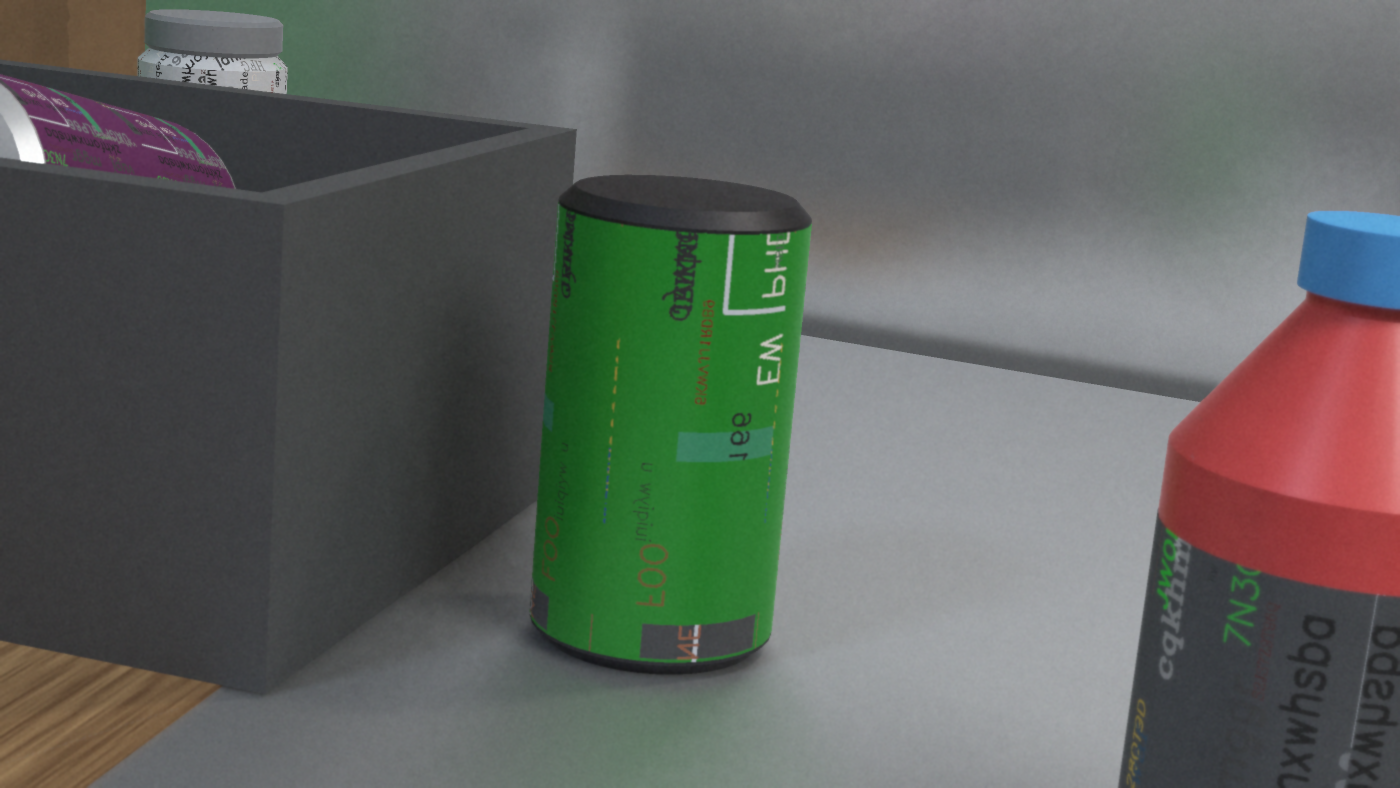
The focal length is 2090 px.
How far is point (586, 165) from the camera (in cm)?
102.9
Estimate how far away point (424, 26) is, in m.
1.049
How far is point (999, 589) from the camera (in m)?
0.636
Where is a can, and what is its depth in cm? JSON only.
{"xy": [667, 420], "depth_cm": 52.4}
